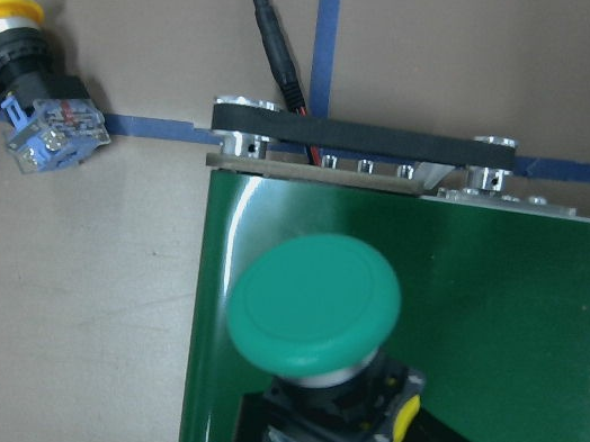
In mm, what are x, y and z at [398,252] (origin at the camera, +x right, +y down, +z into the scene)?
(37, 11, 190)

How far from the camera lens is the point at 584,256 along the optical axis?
0.608 ft

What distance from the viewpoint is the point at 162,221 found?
27.1cm

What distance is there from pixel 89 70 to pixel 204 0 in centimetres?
6.9

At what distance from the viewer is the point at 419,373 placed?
13.0 centimetres

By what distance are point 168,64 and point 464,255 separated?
0.171 metres

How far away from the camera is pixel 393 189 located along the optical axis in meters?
0.189

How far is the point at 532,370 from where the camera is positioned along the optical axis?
0.190m

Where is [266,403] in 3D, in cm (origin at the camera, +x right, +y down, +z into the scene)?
(-0.8, 4.9, 13.9)

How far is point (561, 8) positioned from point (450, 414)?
19.1 centimetres

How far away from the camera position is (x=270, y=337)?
0.357ft

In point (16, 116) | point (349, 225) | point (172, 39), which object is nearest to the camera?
point (349, 225)

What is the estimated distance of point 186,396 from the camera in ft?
0.677

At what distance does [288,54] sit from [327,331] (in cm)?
18.0

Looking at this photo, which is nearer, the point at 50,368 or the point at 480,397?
the point at 480,397

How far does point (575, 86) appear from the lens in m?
0.249

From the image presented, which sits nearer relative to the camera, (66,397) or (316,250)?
(316,250)

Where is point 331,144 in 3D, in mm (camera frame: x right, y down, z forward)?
(14, -29, 197)

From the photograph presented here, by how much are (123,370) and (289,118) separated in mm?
173

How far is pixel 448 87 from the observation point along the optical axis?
9.96 inches

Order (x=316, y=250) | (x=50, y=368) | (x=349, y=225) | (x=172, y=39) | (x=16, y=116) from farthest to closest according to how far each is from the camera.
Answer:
(x=50, y=368) > (x=172, y=39) > (x=16, y=116) > (x=349, y=225) > (x=316, y=250)

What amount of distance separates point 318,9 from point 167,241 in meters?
0.138

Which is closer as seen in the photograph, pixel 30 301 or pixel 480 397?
pixel 480 397
